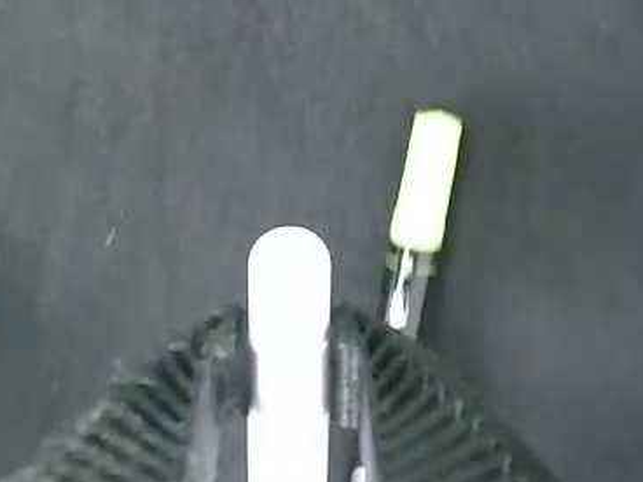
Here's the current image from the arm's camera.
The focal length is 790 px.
Prompt: Say the depth of the yellow-green capped pen at (423, 182).
a) 46.6 in
b) 23.9 in
c) 12.3 in
d) 6.3 in
Response: d) 6.3 in

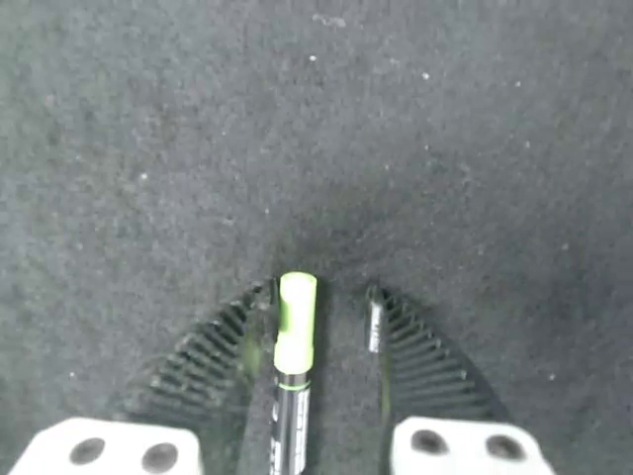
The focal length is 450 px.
Prompt: Say the depth of the surface at (199, 371).
a) 12.1 in
b) 3.6 in
c) 6.6 in
Response: b) 3.6 in

